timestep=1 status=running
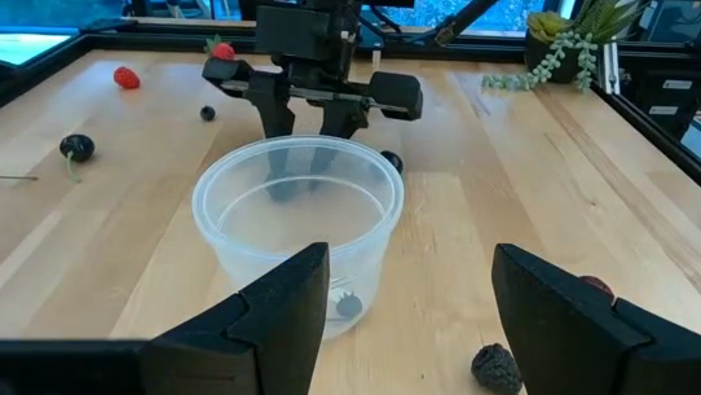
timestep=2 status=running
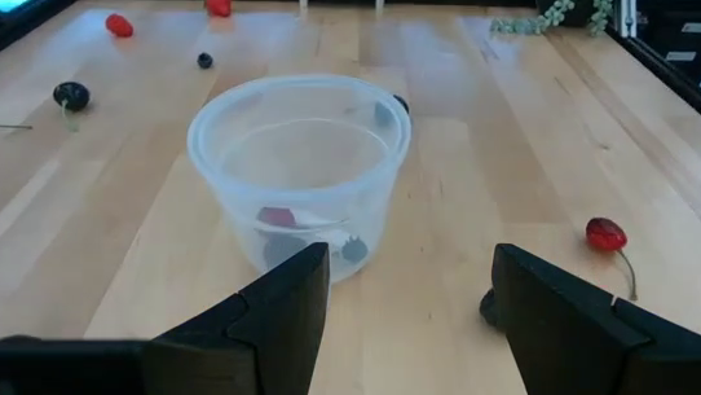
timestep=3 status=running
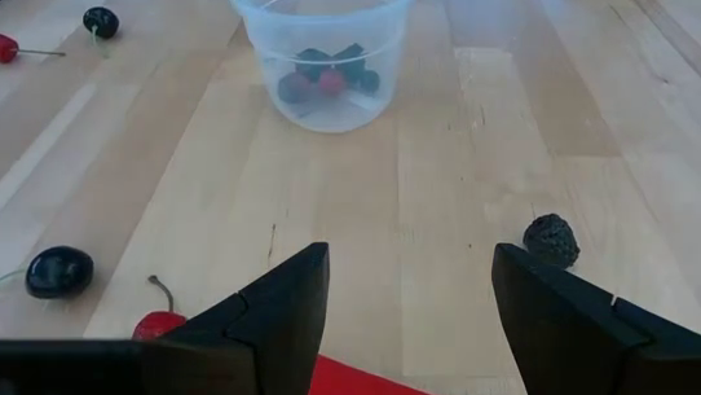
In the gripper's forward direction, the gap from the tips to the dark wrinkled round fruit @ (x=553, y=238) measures 8.3 cm.
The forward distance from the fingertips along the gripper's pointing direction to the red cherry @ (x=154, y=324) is 4.0 cm.
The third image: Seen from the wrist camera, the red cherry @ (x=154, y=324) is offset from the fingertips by 9.8 cm to the left.
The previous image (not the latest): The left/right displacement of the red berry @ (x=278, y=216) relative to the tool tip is 5.1 cm to the left.
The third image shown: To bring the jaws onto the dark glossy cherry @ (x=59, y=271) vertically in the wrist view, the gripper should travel 3.9 cm down.
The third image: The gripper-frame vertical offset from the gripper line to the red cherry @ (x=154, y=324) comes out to 5.0 cm down.
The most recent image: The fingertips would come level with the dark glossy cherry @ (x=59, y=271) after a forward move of 6.1 cm.
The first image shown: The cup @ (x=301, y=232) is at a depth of 27.7 cm.
